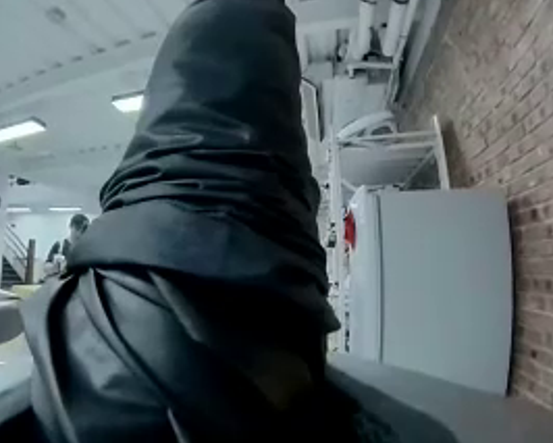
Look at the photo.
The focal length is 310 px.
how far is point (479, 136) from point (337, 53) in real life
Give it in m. Just about 1.476m.
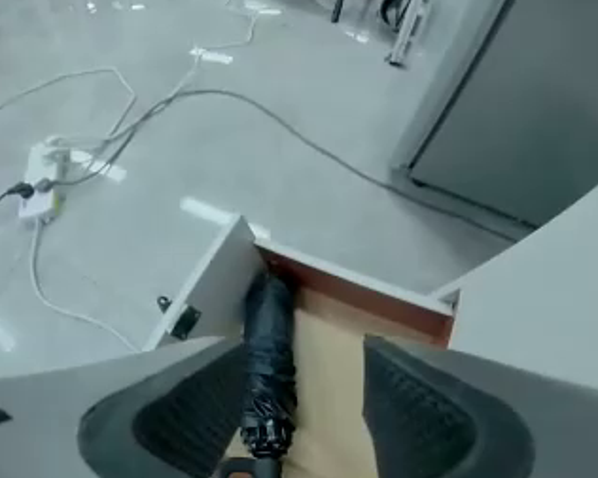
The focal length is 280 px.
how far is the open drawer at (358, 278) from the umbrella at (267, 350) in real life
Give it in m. Just about 0.139m.
